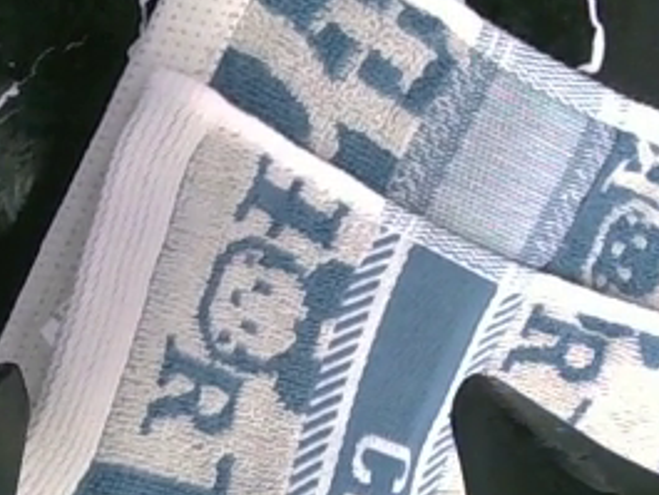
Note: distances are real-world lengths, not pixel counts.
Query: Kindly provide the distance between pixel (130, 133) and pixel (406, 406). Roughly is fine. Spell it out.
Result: Eight centimetres
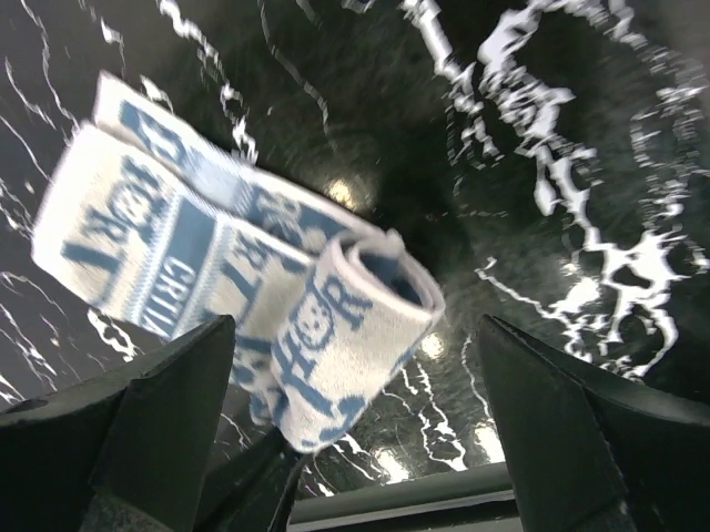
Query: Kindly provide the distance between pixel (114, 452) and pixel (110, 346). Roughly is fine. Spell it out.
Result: Twenty-eight centimetres
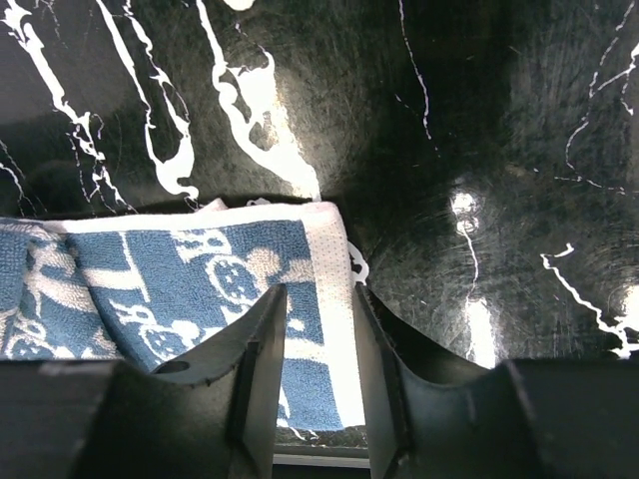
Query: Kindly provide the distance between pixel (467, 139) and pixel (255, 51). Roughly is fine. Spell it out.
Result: Seven centimetres
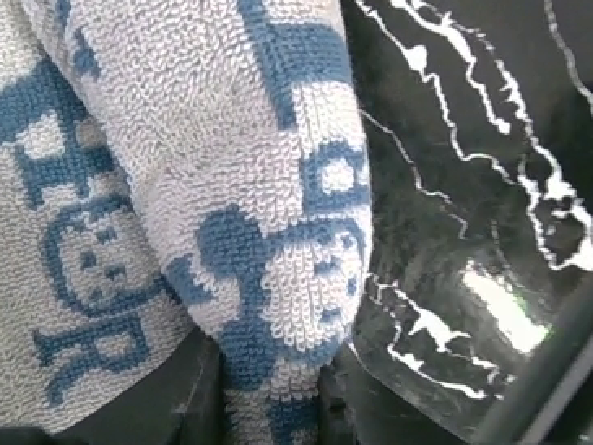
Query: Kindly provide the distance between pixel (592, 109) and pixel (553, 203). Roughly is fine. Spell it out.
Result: Four centimetres
